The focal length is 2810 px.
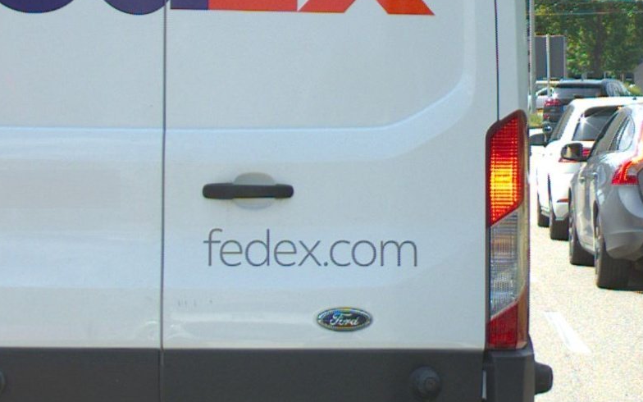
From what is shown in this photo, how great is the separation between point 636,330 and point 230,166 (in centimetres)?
1109

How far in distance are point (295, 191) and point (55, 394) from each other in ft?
2.67

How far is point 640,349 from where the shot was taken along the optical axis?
1690 centimetres

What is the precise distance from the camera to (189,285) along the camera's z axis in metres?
7.25

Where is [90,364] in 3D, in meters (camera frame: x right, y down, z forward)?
(-0.60, 0.42, 7.28)

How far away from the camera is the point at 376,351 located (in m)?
7.25

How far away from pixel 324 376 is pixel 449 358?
1.09 feet

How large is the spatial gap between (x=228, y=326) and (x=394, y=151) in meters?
0.63

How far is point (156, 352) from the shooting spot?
7263mm

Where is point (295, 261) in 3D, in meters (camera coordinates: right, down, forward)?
(-0.07, 0.16, 7.28)

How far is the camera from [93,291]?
23.9ft

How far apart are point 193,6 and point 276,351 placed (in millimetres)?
915

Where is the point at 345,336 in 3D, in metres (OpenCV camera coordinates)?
(0.06, 0.35, 7.27)

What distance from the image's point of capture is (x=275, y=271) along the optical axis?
726 centimetres

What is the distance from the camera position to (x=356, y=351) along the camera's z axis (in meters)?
7.25

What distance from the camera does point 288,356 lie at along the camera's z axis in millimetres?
7264

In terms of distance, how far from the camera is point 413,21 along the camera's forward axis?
7333 mm

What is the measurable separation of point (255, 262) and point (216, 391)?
349 mm
